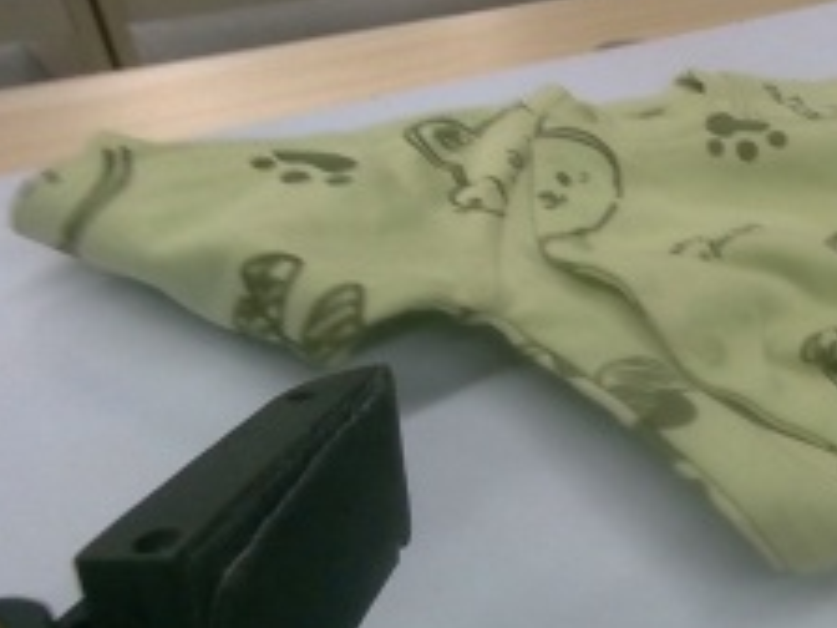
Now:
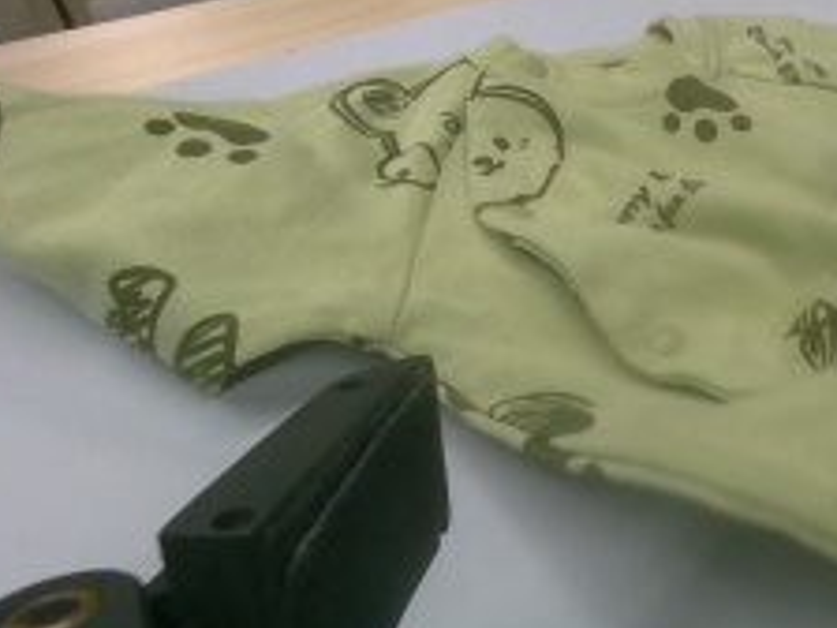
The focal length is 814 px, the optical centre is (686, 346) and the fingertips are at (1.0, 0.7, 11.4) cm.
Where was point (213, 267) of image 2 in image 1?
[332, 255]
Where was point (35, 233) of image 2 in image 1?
[171, 239]
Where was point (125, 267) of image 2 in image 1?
[256, 254]
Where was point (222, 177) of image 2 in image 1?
[323, 195]
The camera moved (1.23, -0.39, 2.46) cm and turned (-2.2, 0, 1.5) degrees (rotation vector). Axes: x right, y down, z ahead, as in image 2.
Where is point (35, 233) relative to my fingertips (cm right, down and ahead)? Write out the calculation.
Same point in image 1: (171, 239)
Lens distortion: small
Corrected for the turn = (171, 239) rotated by (2.2, 0, -1.5) degrees = (165, 221)
Shift in x = 165 - 35 = 130 px
Pixels from centre = 165 - 686 = -521 px
Depth = (focal length * move right - pixels from centre * move ahead) / shift = (814 * 1.23 - (-521) * 2.46) / 130 = (1001.22 - (-1281.66)) / 130 = 2282.88 / 130 = 17.6 cm
Right of the camera ≈ -14.3 cm
Down from the camera ≈ -2.4 cm
Offset = (right, down, depth) - fingertips = (-14.3, -2.4, 17.6) - (1.0, 0.7, 11.4) = (-15.3, -3.1, 6.2) cm
Between the fingers? no
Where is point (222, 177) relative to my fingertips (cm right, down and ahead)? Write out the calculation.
Same point in image 1: (323, 195)
Lens distortion: small
Corrected for the turn = (323, 195) rotated by (2.2, 0, -1.5) degrees = (316, 172)
Shift in x = 316 - 222 = 94 px
Pixels from centre = 316 - 686 = -370 px
Depth = (focal length * move right - pixels from centre * move ahead) / shift = (814 * 1.23 - (-370) * 2.46) / 94 = (1001.22 - (-910.2)) / 94 = 1911.42 / 94 = 20.3 cm
Right of the camera = (x - centre x) * depth / focal length = (222 - 686) * 20.3 / 814 = -11.6 cm
Down from the camera = (y - centre y) * depth / focal length = (177 - 346) * 20.3 / 814 = -4.2 cm
Offset = (right, down, depth) - fingertips = (-11.6, -4.2, 20.3) - (1.0, 0.7, 11.4) = (-12.6, -4.9, 8.9) cm
Between the fingers? no
